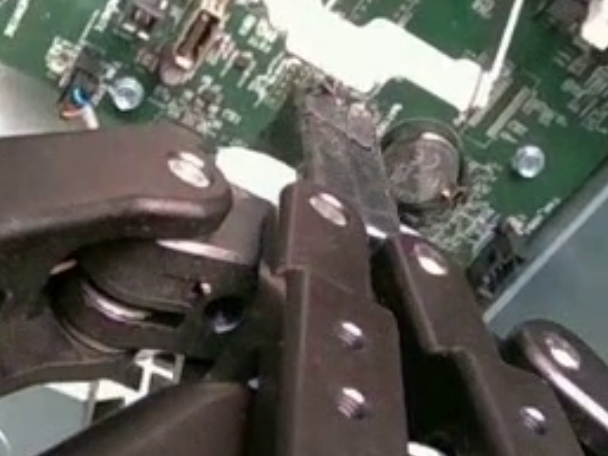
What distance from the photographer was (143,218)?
0.338 ft

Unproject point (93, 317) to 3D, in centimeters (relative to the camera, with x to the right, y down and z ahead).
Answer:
(-2.5, 1.0, 10.8)

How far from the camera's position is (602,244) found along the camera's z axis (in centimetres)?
23.1

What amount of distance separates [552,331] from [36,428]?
0.097 meters

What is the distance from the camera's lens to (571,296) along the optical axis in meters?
0.233

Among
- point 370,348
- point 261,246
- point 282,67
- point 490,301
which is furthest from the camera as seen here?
point 490,301

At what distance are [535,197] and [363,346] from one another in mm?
161

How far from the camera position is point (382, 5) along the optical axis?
0.704 ft

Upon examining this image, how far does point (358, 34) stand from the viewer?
0.163 m

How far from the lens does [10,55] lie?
0.218 m

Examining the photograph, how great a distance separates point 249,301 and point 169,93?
4.73 inches

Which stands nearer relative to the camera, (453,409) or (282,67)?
(453,409)

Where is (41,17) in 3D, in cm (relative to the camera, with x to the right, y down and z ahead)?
(-6.1, -4.9, 21.3)

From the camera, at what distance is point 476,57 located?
22.3 cm

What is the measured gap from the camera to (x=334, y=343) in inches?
3.67

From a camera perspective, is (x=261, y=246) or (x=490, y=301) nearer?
(x=261, y=246)

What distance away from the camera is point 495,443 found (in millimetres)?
93

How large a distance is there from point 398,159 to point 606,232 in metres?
0.053

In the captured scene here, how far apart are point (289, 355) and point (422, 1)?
0.144 m

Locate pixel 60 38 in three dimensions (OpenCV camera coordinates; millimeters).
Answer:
(-57, -45, 216)

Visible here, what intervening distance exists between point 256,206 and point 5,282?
0.143ft

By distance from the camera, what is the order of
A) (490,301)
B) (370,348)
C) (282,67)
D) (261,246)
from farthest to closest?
(490,301) > (282,67) > (261,246) > (370,348)
